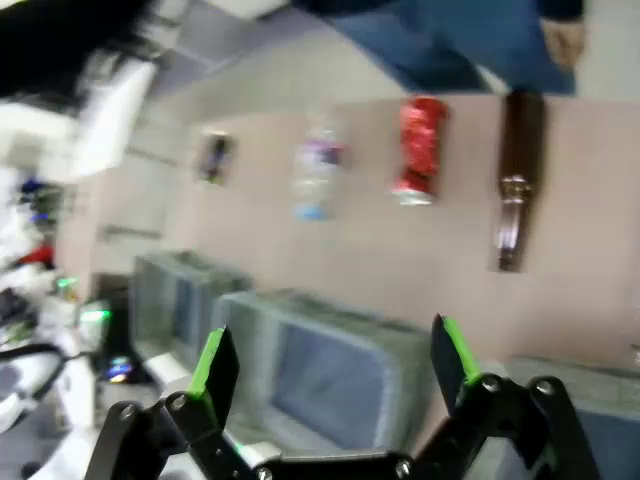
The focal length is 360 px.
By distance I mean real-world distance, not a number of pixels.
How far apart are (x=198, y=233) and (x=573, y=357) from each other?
70.6 centimetres

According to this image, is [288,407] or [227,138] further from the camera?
[227,138]

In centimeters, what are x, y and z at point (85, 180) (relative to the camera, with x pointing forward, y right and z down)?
(173.0, -136.2, -37.8)

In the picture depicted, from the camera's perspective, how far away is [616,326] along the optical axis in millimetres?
247

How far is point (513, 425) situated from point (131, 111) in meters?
1.925

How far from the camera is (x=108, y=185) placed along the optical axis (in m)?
1.514

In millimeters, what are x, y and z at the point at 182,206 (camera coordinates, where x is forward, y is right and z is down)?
(830, -345, -98)

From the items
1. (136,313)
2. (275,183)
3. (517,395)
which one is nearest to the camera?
(517,395)

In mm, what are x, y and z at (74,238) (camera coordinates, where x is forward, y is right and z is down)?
(1730, -1429, -49)

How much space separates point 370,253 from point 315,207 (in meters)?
0.123

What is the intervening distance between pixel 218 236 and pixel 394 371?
1.561ft

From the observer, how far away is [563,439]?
2.78 inches

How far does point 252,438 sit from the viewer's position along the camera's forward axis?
18.77 inches

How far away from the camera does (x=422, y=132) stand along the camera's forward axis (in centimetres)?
40.8

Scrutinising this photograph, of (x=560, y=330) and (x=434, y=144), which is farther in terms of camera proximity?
(x=434, y=144)

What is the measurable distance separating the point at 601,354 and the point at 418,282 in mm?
213

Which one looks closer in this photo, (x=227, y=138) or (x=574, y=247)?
(x=574, y=247)

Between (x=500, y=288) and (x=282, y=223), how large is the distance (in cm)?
34.4

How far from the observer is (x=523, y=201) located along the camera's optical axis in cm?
32.6

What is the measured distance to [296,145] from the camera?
1.909 ft

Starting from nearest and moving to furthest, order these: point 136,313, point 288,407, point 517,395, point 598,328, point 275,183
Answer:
1. point 517,395
2. point 598,328
3. point 288,407
4. point 275,183
5. point 136,313

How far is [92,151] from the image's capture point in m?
1.757

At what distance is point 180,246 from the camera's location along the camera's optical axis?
79.4 cm
